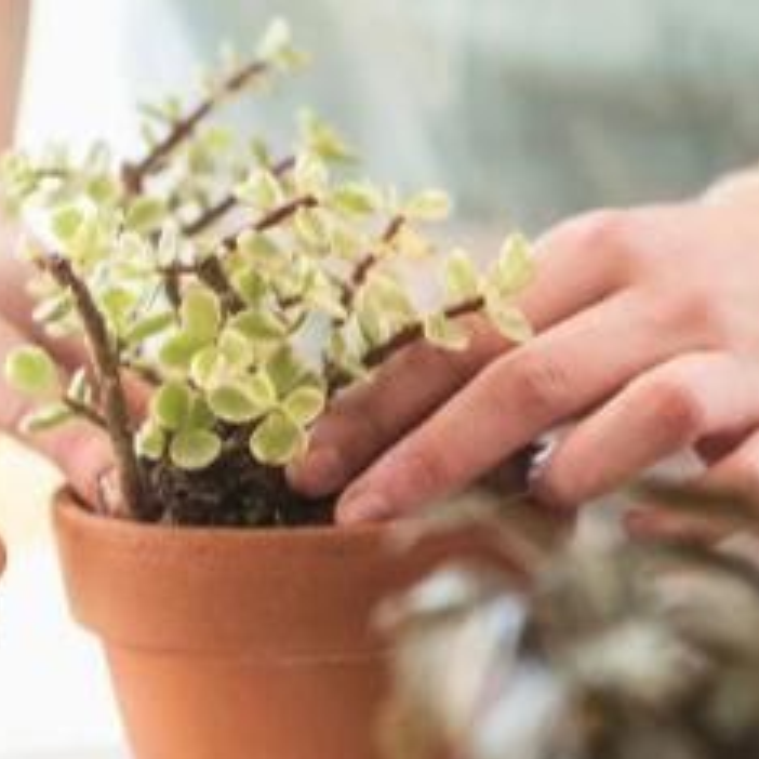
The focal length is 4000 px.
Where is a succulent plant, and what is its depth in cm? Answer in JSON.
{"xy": [231, 296], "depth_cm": 93.1}
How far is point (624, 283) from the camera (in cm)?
103.3
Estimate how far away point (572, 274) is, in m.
1.031
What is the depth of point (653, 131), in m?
1.271
